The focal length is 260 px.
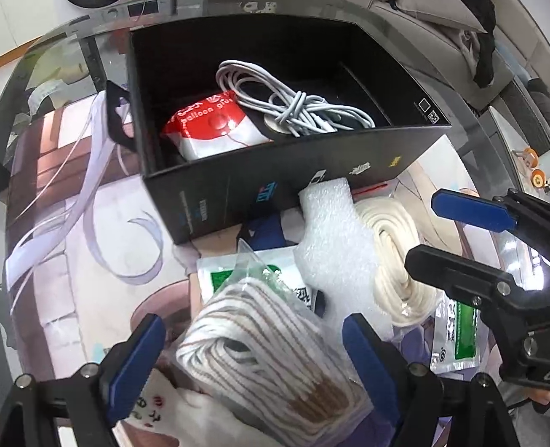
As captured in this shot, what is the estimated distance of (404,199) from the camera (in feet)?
0.63

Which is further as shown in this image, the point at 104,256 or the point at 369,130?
the point at 104,256

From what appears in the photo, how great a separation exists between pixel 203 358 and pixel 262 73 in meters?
0.17

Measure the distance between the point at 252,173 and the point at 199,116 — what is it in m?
0.07

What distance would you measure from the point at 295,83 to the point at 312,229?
15.2 cm

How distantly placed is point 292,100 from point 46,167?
0.19 m

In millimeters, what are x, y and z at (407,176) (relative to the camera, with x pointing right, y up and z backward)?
(115, 43, -202)

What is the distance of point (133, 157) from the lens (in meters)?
0.15

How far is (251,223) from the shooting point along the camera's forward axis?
0.15 m

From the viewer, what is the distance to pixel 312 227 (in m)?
0.13

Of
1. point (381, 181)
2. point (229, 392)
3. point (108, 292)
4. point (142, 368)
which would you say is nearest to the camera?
point (142, 368)

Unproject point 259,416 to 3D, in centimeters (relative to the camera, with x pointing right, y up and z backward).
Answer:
(-0.6, -8.8, -9.5)

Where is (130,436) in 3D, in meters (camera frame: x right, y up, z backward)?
(-0.080, -0.119, -0.091)

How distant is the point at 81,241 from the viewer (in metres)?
0.13

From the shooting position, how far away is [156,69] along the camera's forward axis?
13.7 centimetres

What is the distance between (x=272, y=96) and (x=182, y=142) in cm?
7.6

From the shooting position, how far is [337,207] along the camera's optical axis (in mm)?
129

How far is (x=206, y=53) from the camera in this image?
0.477ft

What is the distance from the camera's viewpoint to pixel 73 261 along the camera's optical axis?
120mm

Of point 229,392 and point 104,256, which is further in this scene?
point 104,256

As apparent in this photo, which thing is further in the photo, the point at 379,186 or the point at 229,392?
the point at 379,186

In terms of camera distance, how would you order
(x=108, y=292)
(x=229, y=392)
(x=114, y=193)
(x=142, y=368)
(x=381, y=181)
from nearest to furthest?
(x=142, y=368), (x=229, y=392), (x=108, y=292), (x=114, y=193), (x=381, y=181)

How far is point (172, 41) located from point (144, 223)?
0.389ft
